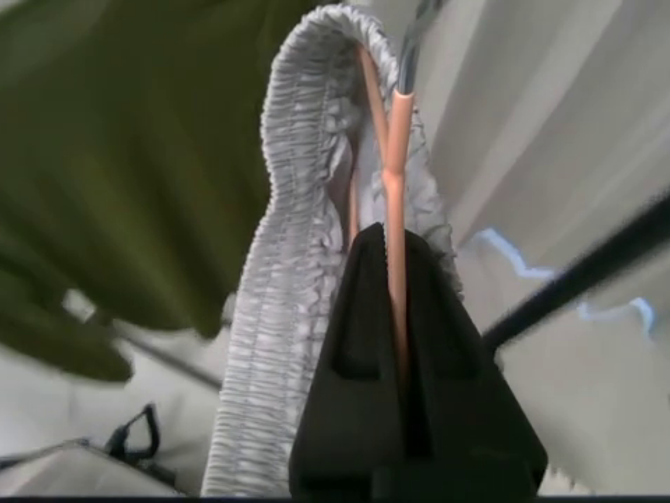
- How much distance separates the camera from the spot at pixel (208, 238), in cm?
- Approx. 55.0 centimetres
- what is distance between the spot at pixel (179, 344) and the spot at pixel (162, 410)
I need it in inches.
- Approx. 6.3 inches
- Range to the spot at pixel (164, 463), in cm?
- Approx. 102.8 centimetres
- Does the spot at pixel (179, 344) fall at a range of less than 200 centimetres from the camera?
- Yes
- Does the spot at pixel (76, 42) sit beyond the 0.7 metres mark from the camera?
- No
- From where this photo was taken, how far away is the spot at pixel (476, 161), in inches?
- Approx. 40.3 inches
